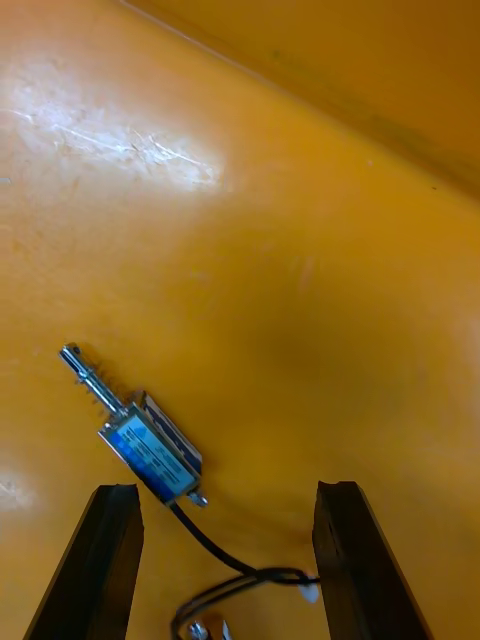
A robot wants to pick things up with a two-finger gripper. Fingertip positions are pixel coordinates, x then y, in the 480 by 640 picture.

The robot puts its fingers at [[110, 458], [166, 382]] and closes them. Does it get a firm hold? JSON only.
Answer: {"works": true}

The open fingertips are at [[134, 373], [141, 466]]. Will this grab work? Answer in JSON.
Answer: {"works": false, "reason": "finger_hits_object"}

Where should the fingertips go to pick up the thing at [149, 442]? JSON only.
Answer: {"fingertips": [[84, 445], [176, 371]]}

